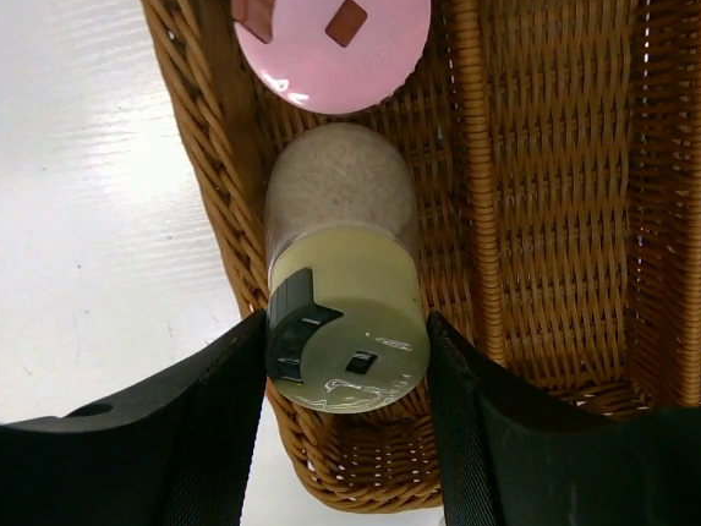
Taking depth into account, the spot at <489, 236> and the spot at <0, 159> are 23.9 cm apart.
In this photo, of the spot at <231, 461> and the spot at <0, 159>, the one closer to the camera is the spot at <231, 461>.
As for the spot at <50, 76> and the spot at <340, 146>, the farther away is the spot at <50, 76>.
